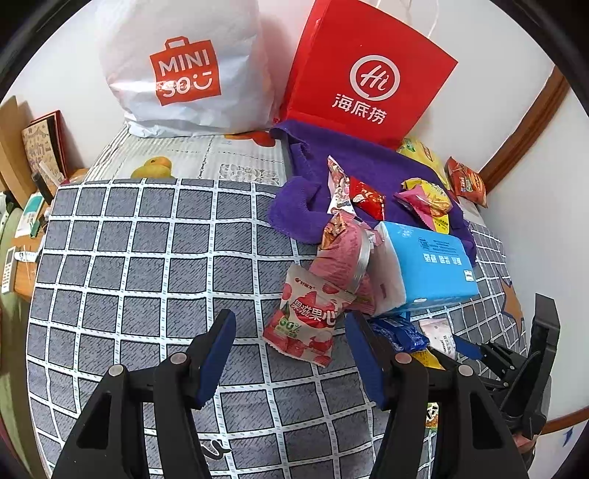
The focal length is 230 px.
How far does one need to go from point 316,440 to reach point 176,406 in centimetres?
14.9

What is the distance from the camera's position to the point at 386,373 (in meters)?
0.067

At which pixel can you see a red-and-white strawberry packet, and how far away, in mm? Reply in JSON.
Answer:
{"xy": [309, 324], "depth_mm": 173}

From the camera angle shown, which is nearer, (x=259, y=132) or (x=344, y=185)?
(x=344, y=185)

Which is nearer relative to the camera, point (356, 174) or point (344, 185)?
point (344, 185)

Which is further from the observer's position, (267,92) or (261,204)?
(267,92)

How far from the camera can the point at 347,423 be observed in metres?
0.152

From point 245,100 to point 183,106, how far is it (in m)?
0.088

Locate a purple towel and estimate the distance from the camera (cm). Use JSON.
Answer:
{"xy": [353, 166], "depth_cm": 34.8}

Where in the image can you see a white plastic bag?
(184,66)

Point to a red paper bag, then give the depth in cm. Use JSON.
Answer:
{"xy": [368, 74], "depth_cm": 24.6}

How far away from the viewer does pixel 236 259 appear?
20.3cm

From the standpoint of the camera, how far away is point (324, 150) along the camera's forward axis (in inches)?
13.61

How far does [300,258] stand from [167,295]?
0.433 ft

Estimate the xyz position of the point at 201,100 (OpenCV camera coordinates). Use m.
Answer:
(-0.117, -0.207, 0.234)

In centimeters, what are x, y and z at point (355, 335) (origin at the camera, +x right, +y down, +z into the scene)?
(3.1, 3.7, 9.9)

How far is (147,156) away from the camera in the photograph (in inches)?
9.65

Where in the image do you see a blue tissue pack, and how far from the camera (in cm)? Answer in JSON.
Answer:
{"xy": [427, 265], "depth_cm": 19.6}

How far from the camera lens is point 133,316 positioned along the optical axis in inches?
5.99

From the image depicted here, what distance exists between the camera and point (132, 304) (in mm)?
156

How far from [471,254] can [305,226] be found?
0.331m

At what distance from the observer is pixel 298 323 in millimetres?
173
